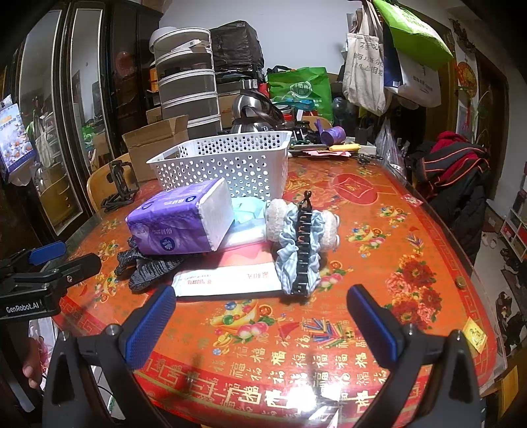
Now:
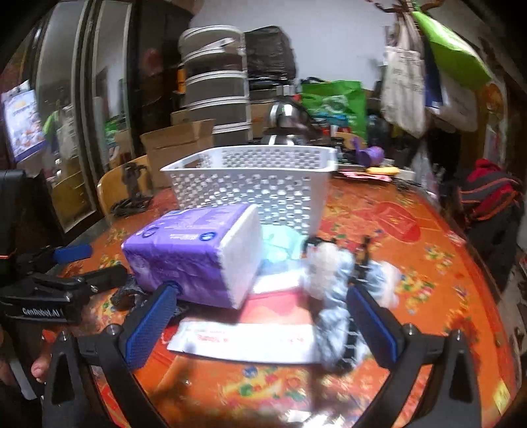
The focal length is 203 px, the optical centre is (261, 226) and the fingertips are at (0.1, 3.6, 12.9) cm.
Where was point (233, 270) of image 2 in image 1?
[210, 221]
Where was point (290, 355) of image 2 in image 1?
[258, 286]
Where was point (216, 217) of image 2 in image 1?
[195, 188]
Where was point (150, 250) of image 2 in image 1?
[149, 217]
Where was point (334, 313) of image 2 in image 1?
[286, 248]
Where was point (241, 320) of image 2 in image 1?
[220, 265]
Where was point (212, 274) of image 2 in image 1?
[196, 224]
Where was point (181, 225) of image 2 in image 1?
[170, 196]
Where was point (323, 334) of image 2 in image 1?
[281, 267]
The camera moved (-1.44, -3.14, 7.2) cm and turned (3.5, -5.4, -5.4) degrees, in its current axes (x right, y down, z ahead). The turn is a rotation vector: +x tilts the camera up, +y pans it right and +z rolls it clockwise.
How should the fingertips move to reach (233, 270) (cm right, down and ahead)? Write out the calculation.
Match in image 1: (210, 221)
Lens distortion: small
With the camera's turn undone = (210, 221) rotated by (-3.5, 5.4, 5.4) degrees = (230, 230)
Parallax in y = 230 − 270 = -40 px
Pixels from centre = 230 − 226 = 4 px
Depth = (focal length × move down − pixels from centre × move ahead) ÷ parallax = (203 × (-3.14) − 4 × 7.2) ÷ (-40) = (-637.42 − 28.8) ÷ (-40) = -666.22 ÷ (-40) = 16.7 cm
Right of the camera = (x − centre x) × depth ÷ focal length = (233 − 261) × 16.7 ÷ 203 = -2.3 cm
Down from the camera = (y − centre y) × depth ÷ focal length = (270 − 226) × 16.7 ÷ 203 = 3.6 cm
From the fingertips = (right, down, depth) − fingertips = (-2.3, 3.6, 16.7) − (0.1, 3.6, 12.9) = (-2.4, 0.0, 3.8) cm
Is that point where the fingertips would close? no
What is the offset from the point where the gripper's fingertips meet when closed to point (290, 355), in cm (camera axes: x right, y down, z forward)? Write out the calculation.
Match in image 1: (258, 286)
Lens distortion: too large to triangulate
Estimated depth ≈ 15.3 cm
Right of the camera ≈ 2.6 cm
Down from the camera ≈ 11.5 cm
From the fingertips = (right, down, depth) − fingertips = (2.6, 11.5, 15.3) − (0.1, 3.6, 12.9) = (2.5, 7.9, 2.4) cm
Is that point where the fingertips would close? no
